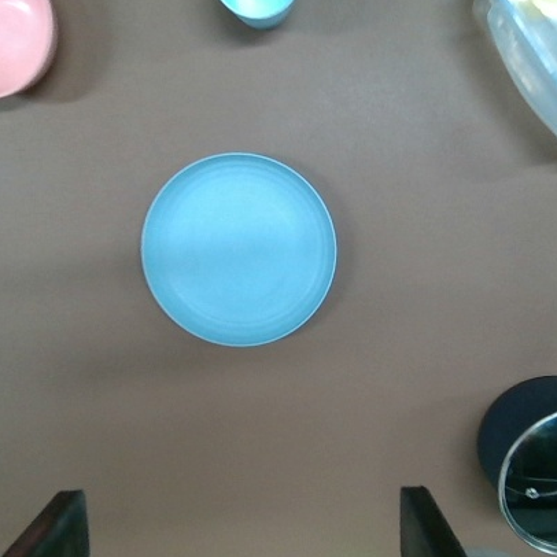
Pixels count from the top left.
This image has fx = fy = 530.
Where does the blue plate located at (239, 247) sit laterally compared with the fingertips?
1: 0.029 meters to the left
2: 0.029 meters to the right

1

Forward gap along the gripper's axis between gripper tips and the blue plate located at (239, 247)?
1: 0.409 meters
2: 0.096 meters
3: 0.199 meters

1

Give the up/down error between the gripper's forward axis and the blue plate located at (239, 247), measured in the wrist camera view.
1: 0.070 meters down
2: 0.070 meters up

2

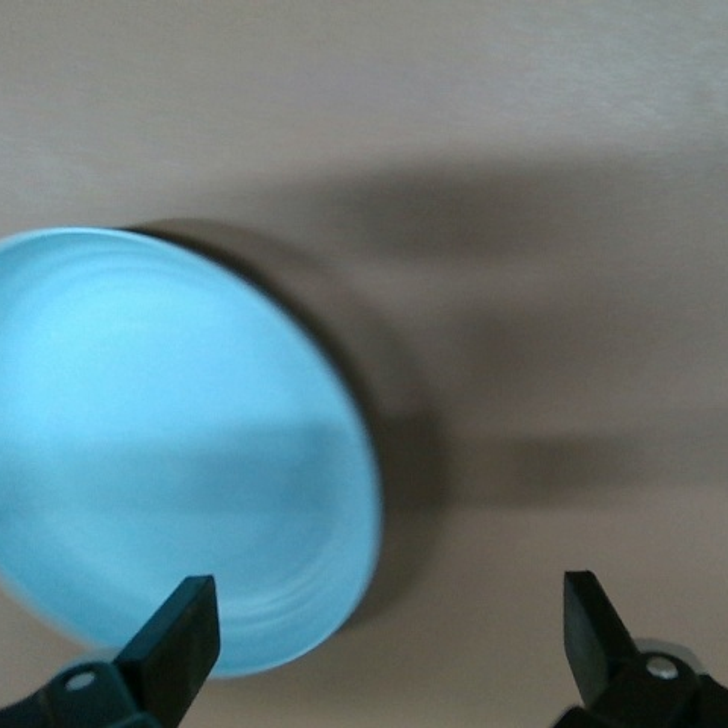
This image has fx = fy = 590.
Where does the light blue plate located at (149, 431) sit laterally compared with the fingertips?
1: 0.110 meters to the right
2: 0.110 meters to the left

2

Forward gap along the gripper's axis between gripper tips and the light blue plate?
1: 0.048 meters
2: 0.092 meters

2

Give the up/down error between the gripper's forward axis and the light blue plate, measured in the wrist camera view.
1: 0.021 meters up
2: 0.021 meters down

1

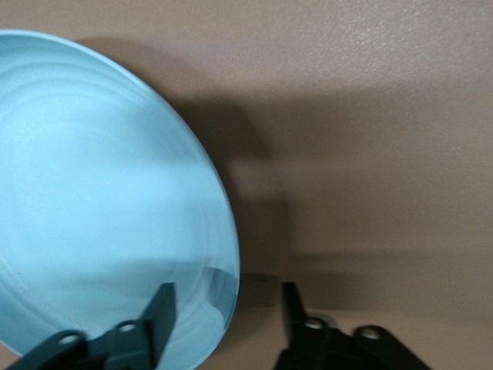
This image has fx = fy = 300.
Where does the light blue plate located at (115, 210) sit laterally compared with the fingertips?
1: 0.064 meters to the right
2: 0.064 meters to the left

2

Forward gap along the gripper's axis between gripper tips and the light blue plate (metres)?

0.009 meters

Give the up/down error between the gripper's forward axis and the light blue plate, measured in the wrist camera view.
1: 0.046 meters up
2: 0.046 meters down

1

